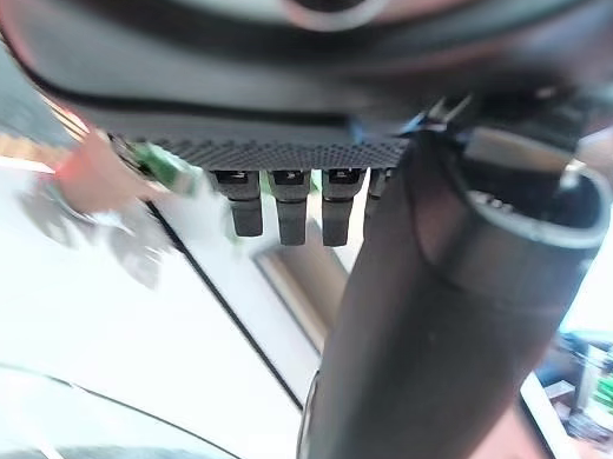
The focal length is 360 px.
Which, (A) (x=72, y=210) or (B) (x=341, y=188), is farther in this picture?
(A) (x=72, y=210)

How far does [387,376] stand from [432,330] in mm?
14

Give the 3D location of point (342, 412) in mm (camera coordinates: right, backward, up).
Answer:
(8, -72, -39)

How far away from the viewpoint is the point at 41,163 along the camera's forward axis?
105.9 cm

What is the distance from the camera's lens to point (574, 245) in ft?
0.157

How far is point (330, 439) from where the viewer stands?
0.076 m

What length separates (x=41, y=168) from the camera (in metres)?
1.043

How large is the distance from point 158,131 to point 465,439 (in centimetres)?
8.2

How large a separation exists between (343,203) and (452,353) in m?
0.110

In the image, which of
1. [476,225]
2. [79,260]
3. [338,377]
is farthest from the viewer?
[79,260]

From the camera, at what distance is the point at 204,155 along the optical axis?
0.082m

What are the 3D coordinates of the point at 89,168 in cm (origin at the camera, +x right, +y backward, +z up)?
(-58.7, -97.3, 16.1)

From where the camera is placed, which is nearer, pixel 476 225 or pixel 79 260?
pixel 476 225

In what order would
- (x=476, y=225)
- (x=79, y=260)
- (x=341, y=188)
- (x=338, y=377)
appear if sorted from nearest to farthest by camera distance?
(x=476, y=225) → (x=338, y=377) → (x=341, y=188) → (x=79, y=260)

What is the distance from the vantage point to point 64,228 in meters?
0.993

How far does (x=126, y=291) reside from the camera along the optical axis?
1.059 meters

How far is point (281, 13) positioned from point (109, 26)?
2.2cm

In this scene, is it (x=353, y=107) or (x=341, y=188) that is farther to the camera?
(x=341, y=188)

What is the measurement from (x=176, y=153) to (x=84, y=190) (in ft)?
3.592

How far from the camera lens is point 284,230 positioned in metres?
0.177

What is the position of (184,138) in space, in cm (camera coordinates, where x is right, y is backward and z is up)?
(-2.3, -6.9, 1.7)

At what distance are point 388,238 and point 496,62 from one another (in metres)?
0.028

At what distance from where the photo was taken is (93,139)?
3.149 feet
